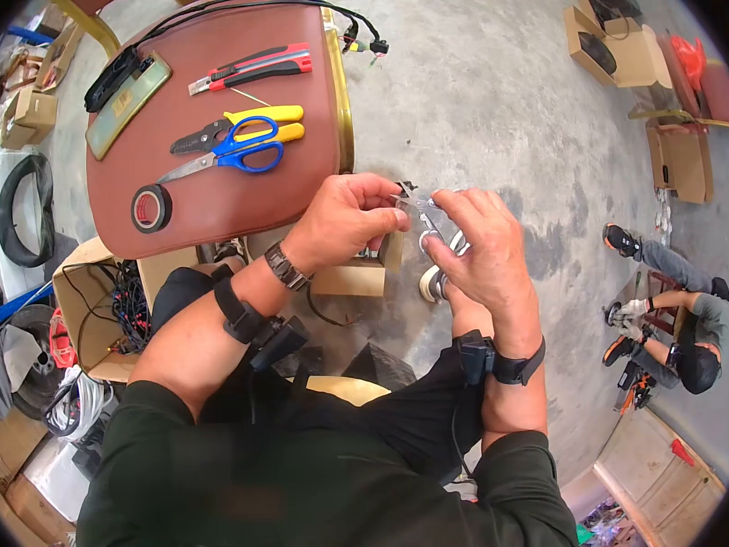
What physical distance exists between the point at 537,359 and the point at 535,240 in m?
0.706

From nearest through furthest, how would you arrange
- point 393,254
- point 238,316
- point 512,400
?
point 238,316 < point 512,400 < point 393,254

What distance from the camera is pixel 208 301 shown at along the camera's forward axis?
244mm

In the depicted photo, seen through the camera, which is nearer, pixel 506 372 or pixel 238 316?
pixel 238 316

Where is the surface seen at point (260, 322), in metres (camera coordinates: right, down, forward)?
(-0.101, 0.048, 0.257)

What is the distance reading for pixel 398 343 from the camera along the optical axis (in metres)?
0.853

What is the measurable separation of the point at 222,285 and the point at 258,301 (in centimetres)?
4.4

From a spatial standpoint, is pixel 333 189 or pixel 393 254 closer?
pixel 333 189

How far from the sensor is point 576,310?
0.911 metres

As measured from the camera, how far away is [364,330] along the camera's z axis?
82.9 centimetres

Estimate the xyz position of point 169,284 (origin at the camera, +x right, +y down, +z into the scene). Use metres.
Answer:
(-0.268, 0.014, 0.318)

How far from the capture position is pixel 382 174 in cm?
73.1

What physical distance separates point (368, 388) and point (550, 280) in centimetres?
76.2

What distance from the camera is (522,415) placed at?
0.893 ft

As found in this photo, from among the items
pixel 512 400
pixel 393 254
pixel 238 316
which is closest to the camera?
pixel 238 316

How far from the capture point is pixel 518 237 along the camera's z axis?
0.247 meters

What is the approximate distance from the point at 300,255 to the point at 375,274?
45.1cm

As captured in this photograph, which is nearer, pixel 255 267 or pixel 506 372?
pixel 255 267

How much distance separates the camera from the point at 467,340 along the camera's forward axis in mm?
299

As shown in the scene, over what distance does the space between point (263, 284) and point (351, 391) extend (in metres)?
0.419

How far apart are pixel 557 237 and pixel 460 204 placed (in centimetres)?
84.5

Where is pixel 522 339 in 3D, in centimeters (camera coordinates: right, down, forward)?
(17.0, 6.9, 26.0)

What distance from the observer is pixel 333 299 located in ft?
2.649
